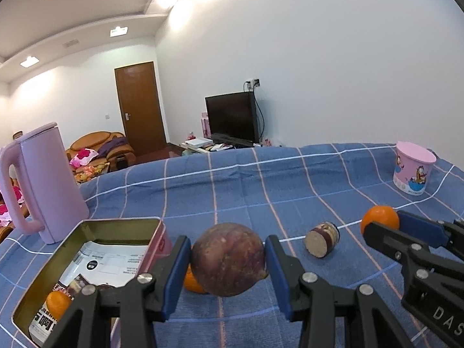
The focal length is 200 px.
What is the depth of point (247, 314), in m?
0.150
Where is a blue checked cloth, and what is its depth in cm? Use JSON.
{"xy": [235, 342], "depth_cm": 12.5}
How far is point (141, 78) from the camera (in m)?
3.392
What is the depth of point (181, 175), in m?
0.360
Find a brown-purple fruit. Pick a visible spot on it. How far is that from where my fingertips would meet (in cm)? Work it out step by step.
Where the fingertips would meet: at (227, 241), depth ~ 13.1 cm
Brown-purple fruit: at (226, 258), depth ~ 10.3 cm
Forward = object depth - fingertip depth = 10.3 - 13.1 = -2.8 cm
Right of the fingertips ~ 0.0 cm
Down from the fingertips ~ 0.3 cm
Total distance = sqrt(forward**2 + right**2 + down**2) = sqrt((-2.8)**2 + 0.0**2 + 0.3**2) = 2.8 cm
